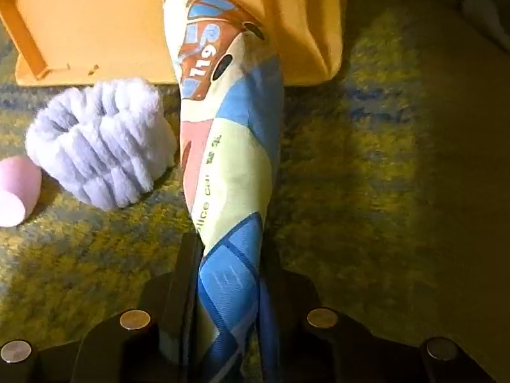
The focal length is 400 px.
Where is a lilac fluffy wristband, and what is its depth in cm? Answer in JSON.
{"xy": [105, 146], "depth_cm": 19.7}
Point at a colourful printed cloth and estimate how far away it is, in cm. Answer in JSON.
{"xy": [226, 108], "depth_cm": 12.4}
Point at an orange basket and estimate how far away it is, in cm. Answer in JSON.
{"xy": [97, 8], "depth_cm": 25.8}
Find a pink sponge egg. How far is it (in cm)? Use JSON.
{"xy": [9, 191], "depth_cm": 20.7}
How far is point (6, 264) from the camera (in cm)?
20.2
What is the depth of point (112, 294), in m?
0.18
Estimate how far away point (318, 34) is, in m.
0.24
